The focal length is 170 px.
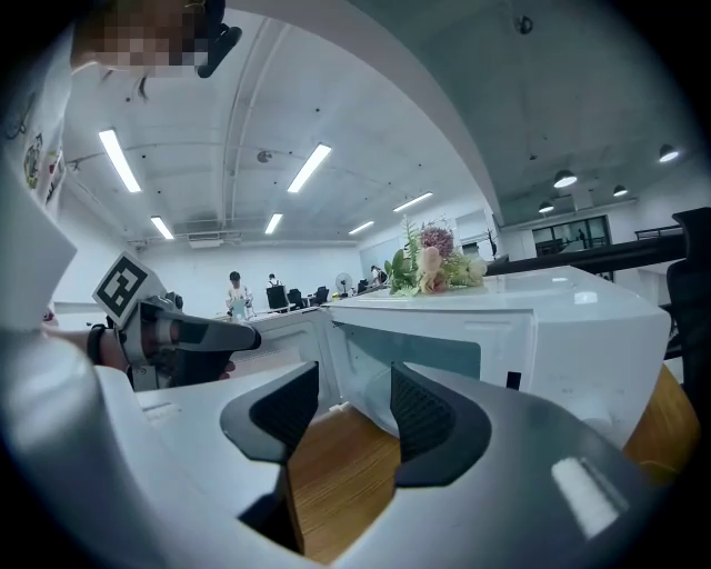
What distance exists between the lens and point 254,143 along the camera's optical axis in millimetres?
2019

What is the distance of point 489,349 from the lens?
0.117m

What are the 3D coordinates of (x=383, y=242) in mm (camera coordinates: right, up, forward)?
(1004, 1382, 5747)

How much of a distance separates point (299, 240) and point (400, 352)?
5.662m

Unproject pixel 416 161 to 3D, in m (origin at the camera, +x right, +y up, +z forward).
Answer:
(1.332, 2.639, 3.097)

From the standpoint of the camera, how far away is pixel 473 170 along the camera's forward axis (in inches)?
65.03

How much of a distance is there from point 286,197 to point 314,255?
2344 millimetres

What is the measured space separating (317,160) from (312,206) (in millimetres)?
2417

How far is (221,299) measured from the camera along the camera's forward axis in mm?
3989

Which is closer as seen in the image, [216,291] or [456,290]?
[456,290]

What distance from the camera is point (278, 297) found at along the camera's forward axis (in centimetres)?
350.9

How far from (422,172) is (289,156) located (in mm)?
3000

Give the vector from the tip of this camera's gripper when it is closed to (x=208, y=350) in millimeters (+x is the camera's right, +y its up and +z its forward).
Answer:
(-134, -13, 18)

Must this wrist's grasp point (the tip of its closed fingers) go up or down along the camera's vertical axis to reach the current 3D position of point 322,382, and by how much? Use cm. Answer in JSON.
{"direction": "down", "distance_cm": 16.6}

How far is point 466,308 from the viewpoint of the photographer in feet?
0.436

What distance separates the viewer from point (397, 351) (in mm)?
467

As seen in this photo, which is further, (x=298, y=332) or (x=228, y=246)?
(x=228, y=246)

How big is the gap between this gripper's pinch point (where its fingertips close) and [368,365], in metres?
0.347

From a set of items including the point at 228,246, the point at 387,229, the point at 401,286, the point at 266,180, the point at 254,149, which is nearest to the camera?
the point at 401,286

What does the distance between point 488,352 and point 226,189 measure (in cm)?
430.3

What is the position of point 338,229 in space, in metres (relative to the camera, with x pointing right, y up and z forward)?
(-0.618, 1.935, 5.980)

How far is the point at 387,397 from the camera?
1.002 feet

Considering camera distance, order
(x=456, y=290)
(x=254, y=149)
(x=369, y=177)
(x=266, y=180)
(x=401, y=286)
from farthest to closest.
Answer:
(x=369, y=177), (x=266, y=180), (x=254, y=149), (x=401, y=286), (x=456, y=290)

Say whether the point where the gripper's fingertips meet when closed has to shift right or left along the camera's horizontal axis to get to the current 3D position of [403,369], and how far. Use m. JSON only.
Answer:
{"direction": "right", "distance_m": 0.033}

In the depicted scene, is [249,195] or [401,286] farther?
[249,195]

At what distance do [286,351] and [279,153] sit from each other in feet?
11.291

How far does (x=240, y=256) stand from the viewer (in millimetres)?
4475
